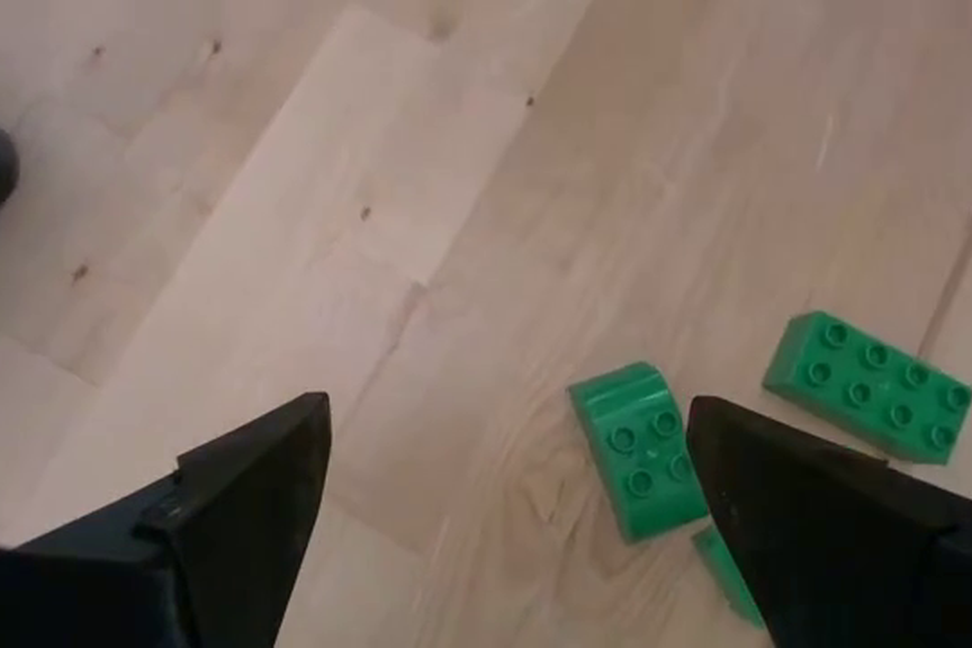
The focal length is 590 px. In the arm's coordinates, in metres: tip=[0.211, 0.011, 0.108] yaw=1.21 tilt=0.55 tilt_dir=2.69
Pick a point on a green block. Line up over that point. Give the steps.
Green block: pixel (841, 375)
Spot straight below the gripper: (466, 441)
Gap right in the image: about 0.138 m
Gap up in the image: about 0.022 m
Image right, in the arm's axes = (cos(yaw), sin(yaw)) = (cos(1.21), sin(1.21)) = (0.353, 0.936)
Image up, in the arm's axes = (-sin(yaw), cos(yaw)) = (-0.936, 0.353)
Move = gap right * image right + gap up * image up = 0.138 * (0.353, 0.936) + 0.022 * (-0.936, 0.353) = (0.028, 0.137) m
New position = tip + move = (0.211, 0.011) + (0.028, 0.137) = (0.239, 0.148) m
Distance to move = sqrt(0.028^2 + 0.137^2) = 0.140 m
Lined up to begin with (within 0.02 m)? 0.140 >= 0.02, so no
